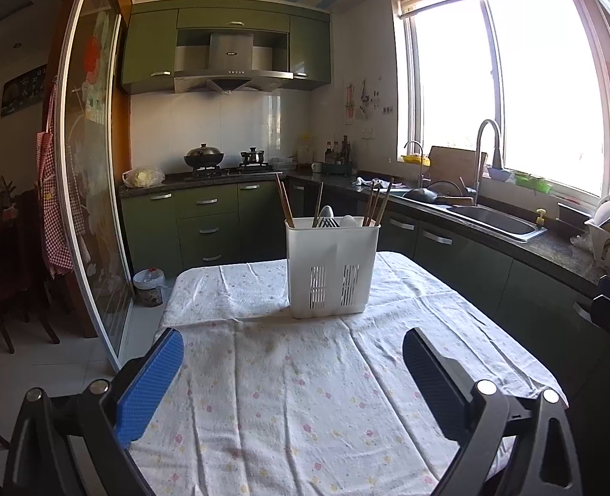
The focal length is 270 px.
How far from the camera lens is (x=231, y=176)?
1.858 metres

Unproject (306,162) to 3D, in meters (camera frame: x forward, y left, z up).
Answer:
(2.523, -0.022, 0.828)

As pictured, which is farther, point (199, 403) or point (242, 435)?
point (199, 403)

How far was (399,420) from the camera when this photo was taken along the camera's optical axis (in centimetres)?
24.5

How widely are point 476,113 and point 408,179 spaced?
65.5 centimetres

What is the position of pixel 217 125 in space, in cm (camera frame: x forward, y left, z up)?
(212.8, 76.6, 110.1)

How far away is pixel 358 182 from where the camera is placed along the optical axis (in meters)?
1.457

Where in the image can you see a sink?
(495,222)

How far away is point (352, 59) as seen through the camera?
1797mm

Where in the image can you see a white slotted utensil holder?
(332, 268)

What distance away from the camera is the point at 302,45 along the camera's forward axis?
5.970 feet

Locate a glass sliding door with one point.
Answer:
[95, 216]

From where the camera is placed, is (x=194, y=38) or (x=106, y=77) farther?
(x=194, y=38)

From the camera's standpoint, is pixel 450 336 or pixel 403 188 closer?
pixel 450 336

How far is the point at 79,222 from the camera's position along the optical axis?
87.5cm

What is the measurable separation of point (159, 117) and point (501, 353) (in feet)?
8.407

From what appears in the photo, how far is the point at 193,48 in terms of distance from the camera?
175.0 centimetres

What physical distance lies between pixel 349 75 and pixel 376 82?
1.149 ft

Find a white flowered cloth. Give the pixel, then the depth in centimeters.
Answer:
(295, 407), 26.8 centimeters

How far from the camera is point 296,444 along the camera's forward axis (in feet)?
0.723

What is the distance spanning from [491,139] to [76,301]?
2.507 meters
